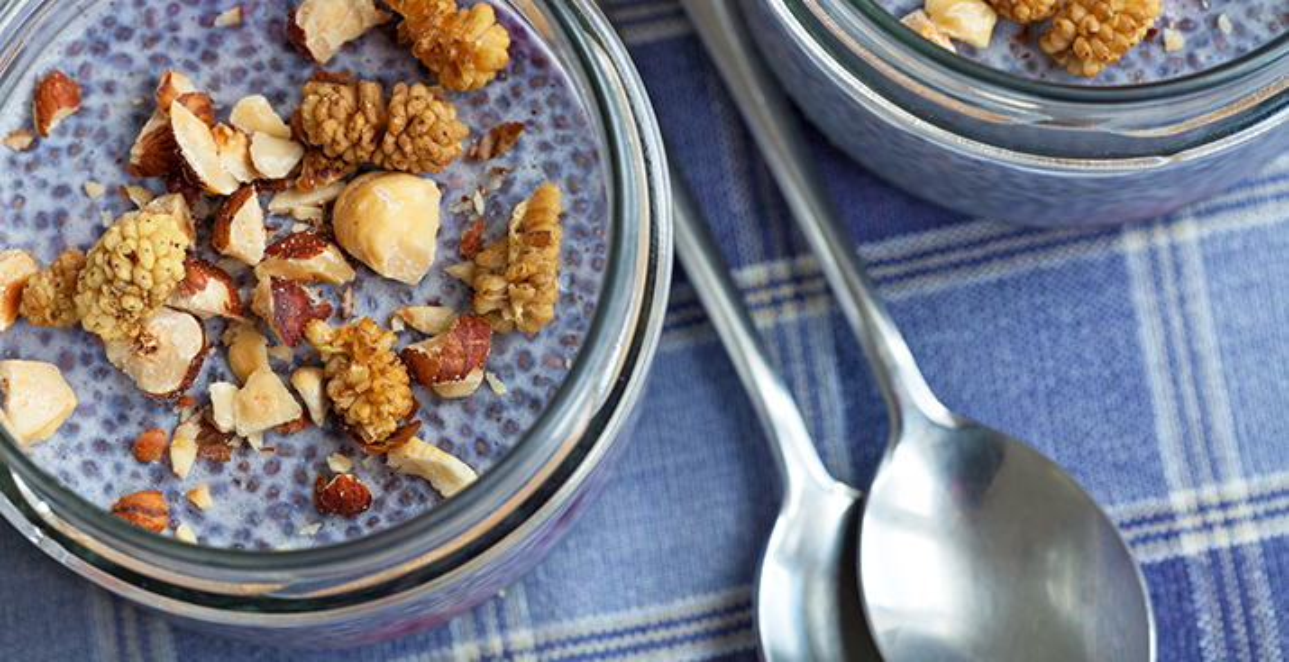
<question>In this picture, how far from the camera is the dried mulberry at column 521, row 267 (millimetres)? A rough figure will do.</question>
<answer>Close to 185 millimetres.</answer>
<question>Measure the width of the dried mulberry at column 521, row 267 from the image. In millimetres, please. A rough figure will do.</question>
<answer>I'd put it at 10 millimetres.</answer>
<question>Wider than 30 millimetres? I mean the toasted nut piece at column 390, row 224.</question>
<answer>Nope</answer>
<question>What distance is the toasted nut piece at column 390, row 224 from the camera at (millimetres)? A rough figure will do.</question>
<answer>Roughly 187 millimetres.</answer>
